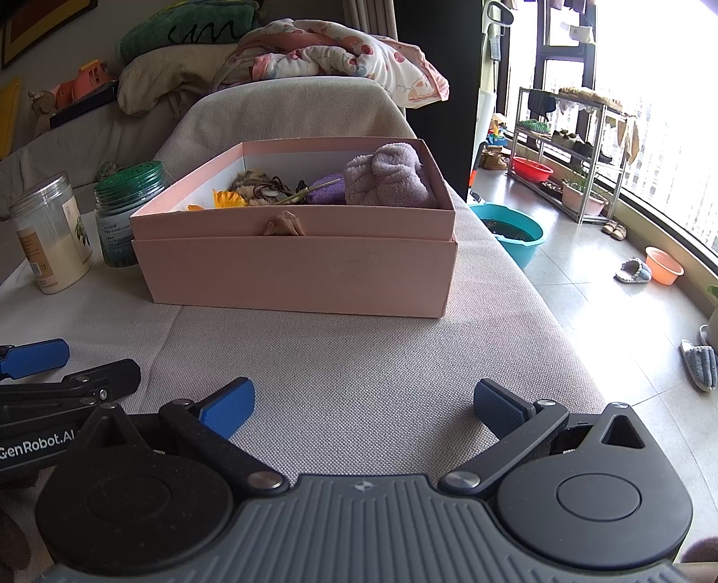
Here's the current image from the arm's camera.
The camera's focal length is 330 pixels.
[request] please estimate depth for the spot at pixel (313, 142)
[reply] 308 millimetres
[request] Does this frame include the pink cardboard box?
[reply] Yes
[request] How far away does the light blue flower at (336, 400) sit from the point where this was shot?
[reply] I can't see the light blue flower here.
